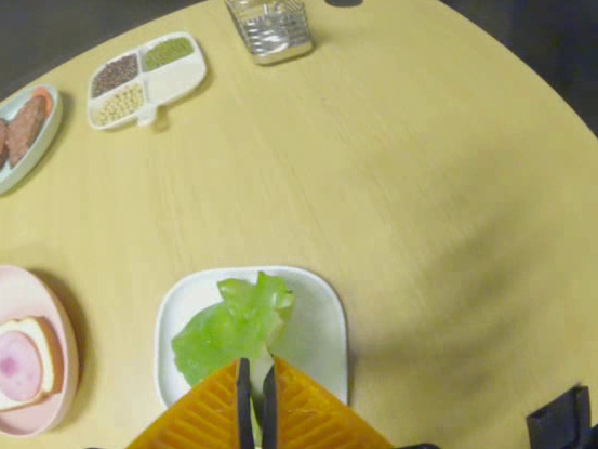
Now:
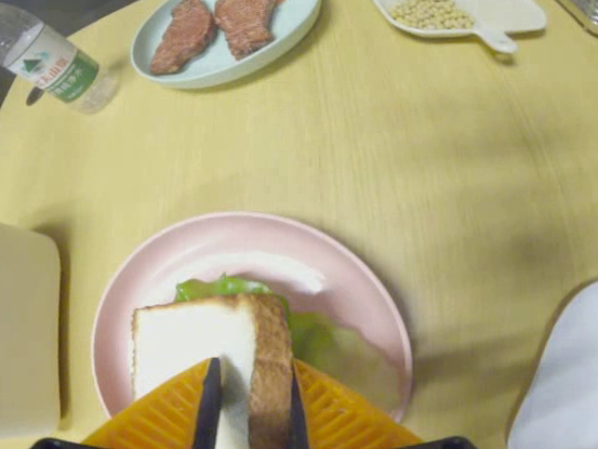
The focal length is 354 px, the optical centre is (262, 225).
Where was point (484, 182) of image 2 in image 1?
[126, 224]
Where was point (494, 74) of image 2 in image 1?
[151, 143]
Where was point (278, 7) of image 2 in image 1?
[42, 124]
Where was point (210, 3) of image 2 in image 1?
[7, 126]
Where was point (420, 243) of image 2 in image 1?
[87, 271]
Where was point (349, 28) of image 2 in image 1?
[75, 132]
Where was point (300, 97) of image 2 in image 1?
[42, 192]
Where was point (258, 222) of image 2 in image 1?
[6, 272]
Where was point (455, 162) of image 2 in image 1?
[110, 215]
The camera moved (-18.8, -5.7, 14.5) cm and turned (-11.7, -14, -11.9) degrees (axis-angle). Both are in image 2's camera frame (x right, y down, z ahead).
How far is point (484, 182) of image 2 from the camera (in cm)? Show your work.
Same point in image 1: (126, 224)
Lens distortion: too large to triangulate
Depth ~ 20.0 cm
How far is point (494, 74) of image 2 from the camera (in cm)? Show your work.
Same point in image 1: (151, 143)
Lens distortion: too large to triangulate
Depth ~ 21.7 cm
